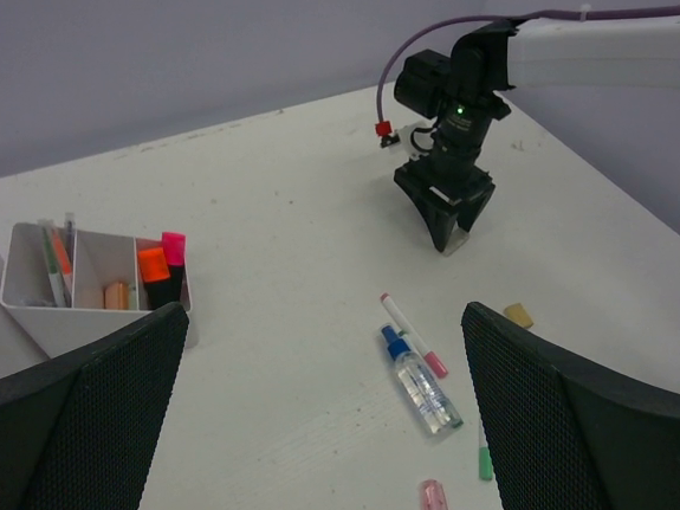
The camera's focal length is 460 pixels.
The distance from the camera to the spot at pixel (190,484) is 16.8 inches.
The distance of the spot at pixel (507,281) from the spot at pixel (235,245) is about 14.5 inches.
The picture puts the spot at pixel (507,281) at a depth of 24.6 inches.
For the spot at pixel (104,75) versus the spot at pixel (169,282), the deeper object is the spot at pixel (104,75).
The vector from the spot at pixel (190,484) to the spot at pixel (104,75) has a length of 21.3 inches.
The camera is separated from the spot at pixel (374,118) by 32.2 inches.
Of the spot at pixel (405,414) and the spot at pixel (235,245), the one nearer the lens is the spot at pixel (405,414).
